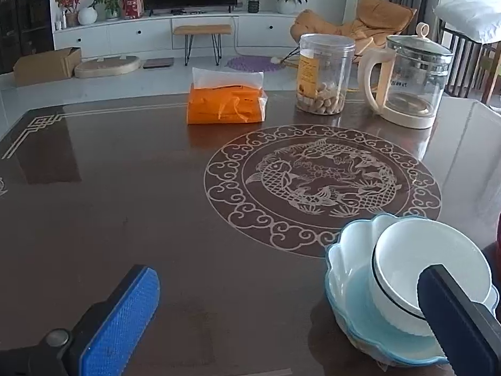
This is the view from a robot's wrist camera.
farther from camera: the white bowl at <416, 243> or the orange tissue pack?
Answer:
The orange tissue pack
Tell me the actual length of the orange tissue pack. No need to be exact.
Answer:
Approximately 0.15 m
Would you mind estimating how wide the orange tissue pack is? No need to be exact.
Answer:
Approximately 0.10 m
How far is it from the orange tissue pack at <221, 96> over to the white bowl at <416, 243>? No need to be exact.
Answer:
Approximately 0.44 m
